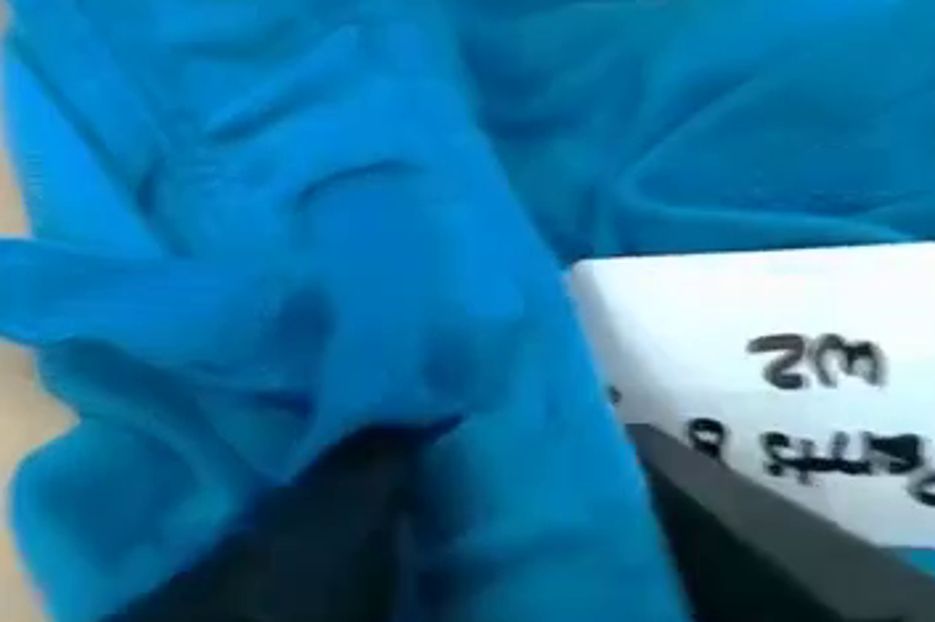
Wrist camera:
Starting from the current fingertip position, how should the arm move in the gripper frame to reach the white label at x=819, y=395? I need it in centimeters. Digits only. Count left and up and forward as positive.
-3.3, 1.6, -1.0

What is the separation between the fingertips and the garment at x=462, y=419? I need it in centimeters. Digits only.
2.1

